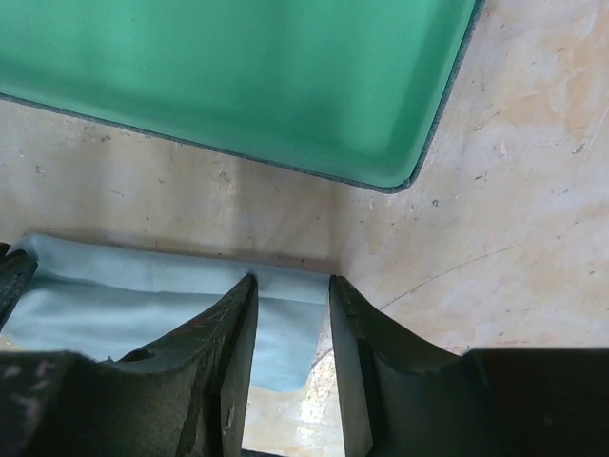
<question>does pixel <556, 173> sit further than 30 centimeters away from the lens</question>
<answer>No.</answer>
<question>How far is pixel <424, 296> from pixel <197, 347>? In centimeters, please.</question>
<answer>10.4 centimeters</answer>
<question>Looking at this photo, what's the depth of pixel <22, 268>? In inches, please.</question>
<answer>It's about 5.4 inches away.</answer>
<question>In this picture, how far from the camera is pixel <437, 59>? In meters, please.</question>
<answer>It's roughly 0.106 meters from the lens.</answer>
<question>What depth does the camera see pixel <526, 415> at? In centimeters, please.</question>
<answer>The depth is 3.1 centimeters.</answer>
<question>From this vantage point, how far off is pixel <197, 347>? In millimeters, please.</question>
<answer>79 millimeters from the camera.</answer>
